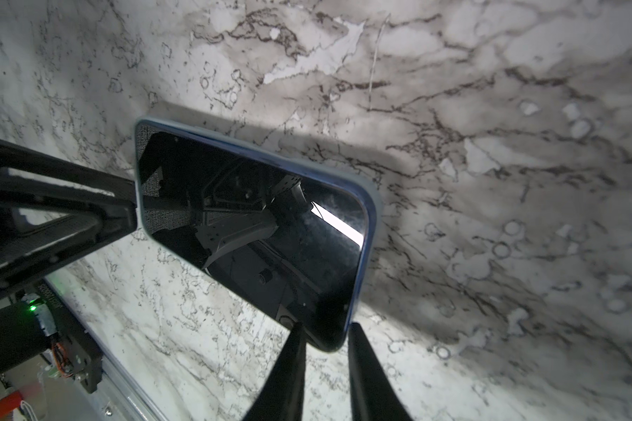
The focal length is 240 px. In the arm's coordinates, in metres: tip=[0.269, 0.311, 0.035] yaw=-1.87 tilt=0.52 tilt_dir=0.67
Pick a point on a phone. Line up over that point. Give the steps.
Phone: pixel (270, 220)
Spot straight below the gripper: (333, 324)
Error right in the picture ≈ -0.033 m
Error up in the picture ≈ 0.039 m
Picture right, in the arm's axes = (cos(yaw), sin(yaw)) = (cos(-1.87), sin(-1.87)) = (-0.295, -0.956)
Picture up, in the arm's axes = (-sin(yaw), cos(yaw)) = (0.956, -0.295)
Move = error right * picture right + error up * picture up = -0.033 * (-0.295, -0.956) + 0.039 * (0.956, -0.295) = (0.047, 0.020) m
Goal = tip + move = (0.269, 0.311) + (0.047, 0.020) = (0.316, 0.331) m
Distance to move = sqrt(0.047^2 + 0.020^2) = 0.051 m
Lined up before moving (within 0.02 m)? 0.051 >= 0.02, so no
